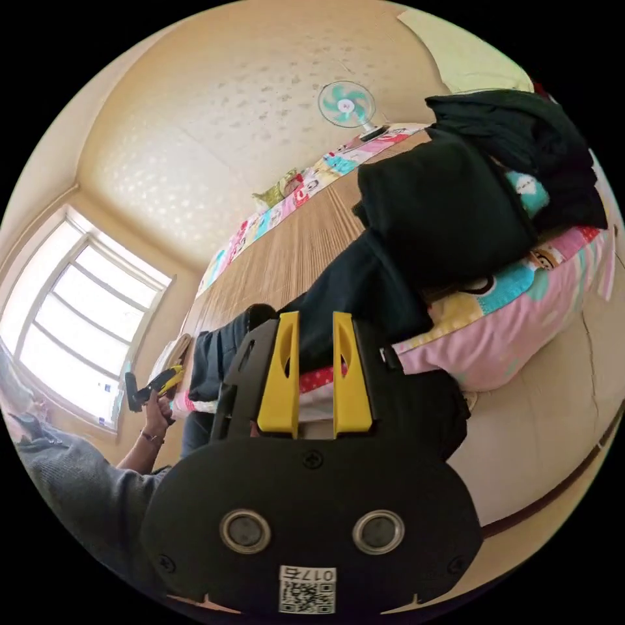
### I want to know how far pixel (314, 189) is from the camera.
Estimated at 1.03 m.

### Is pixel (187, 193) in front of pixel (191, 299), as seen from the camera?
Yes.

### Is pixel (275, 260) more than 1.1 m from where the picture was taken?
No.

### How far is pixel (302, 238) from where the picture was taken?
Approximately 0.75 m.

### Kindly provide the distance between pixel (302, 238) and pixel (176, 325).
2.20 m or so.

